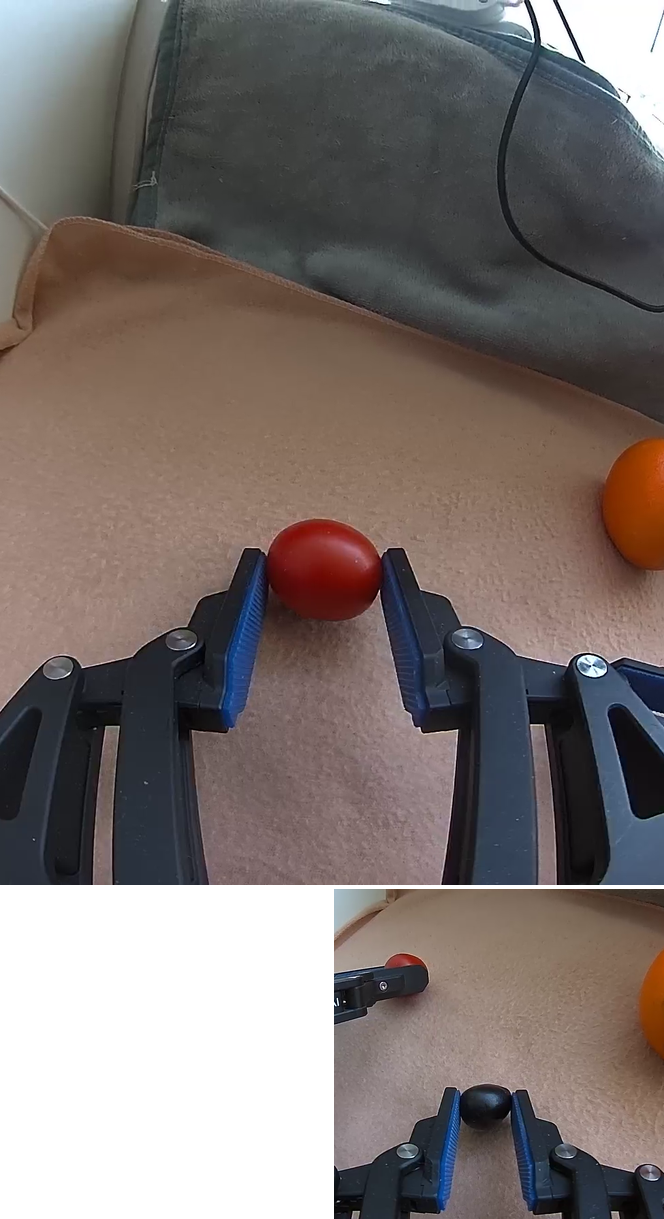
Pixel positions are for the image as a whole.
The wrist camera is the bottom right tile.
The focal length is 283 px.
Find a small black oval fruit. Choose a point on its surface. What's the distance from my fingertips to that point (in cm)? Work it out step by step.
Where the fingertips would meet: pixel (484, 1104), depth ≈ 12.9 cm
Small black oval fruit: pixel (484, 1106), depth ≈ 11.5 cm
Forward = object depth − fingertip depth = 11.5 − 12.9 = -1.4 cm
Right of the fingertips ≈ 0.0 cm
Down from the fingertips ≈ -0.3 cm
Distance = √(forward² + right² + down²) = √((-1.4)² + 0.0² + (-0.3)²) = 1.4 cm
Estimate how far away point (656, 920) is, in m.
0.18
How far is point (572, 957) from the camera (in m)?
0.19
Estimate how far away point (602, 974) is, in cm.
17.1
